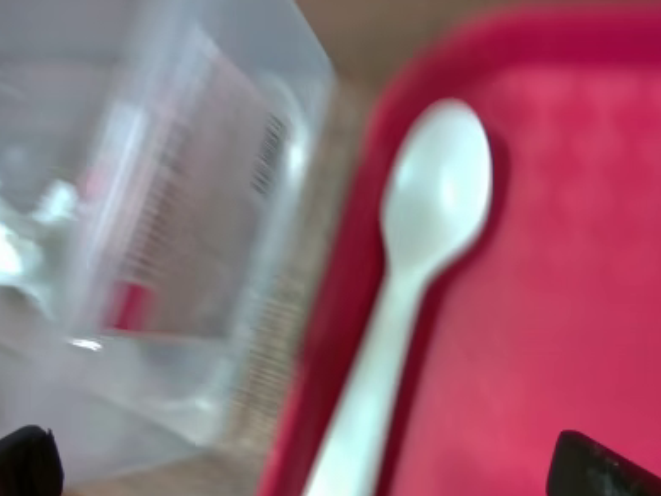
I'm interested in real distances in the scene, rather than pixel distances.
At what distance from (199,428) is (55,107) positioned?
0.643ft

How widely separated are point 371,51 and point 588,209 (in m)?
0.101

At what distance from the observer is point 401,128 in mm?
188

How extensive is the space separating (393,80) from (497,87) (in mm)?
39

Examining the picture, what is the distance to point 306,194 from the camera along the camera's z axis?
8.28 inches

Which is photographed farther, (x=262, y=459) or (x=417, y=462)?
(x=262, y=459)

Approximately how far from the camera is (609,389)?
154 mm

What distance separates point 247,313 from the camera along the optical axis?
0.623 feet

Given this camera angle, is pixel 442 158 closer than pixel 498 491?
No

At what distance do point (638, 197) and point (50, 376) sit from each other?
24.4 cm

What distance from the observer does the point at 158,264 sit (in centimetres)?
13.5

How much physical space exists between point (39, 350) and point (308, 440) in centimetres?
15.1

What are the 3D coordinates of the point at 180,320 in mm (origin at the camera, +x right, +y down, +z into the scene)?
(-42, 20, 152)

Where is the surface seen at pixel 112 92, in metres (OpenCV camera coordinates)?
(-0.110, -0.079, 0.274)

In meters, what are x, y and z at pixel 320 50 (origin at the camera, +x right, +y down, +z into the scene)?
(-0.004, -0.073, 0.205)

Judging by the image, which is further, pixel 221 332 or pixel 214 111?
pixel 221 332

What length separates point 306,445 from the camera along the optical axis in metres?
0.175

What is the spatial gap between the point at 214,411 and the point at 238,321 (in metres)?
0.044

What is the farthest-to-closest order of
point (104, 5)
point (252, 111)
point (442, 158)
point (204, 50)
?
point (104, 5), point (442, 158), point (252, 111), point (204, 50)

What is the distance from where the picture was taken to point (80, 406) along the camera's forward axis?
0.233m

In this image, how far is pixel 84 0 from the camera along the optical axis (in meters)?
0.230

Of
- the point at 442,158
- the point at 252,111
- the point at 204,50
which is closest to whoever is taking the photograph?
the point at 204,50

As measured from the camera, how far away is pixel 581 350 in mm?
159
